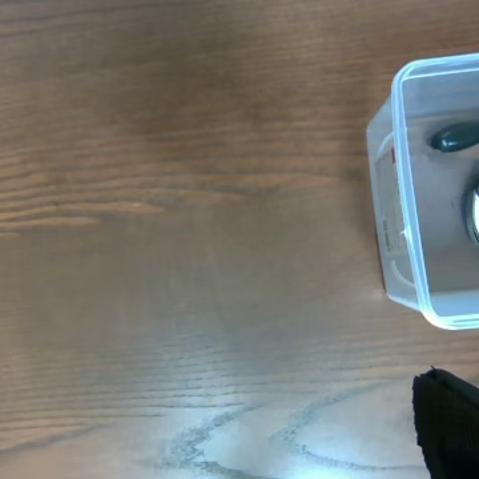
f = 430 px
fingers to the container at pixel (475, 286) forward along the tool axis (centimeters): 25.6
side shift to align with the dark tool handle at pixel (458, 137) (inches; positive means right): +8.6
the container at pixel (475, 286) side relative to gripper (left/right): right
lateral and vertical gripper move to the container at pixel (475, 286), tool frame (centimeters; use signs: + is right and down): (+24.1, +13.3)
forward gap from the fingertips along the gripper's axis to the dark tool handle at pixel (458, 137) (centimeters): 30.2
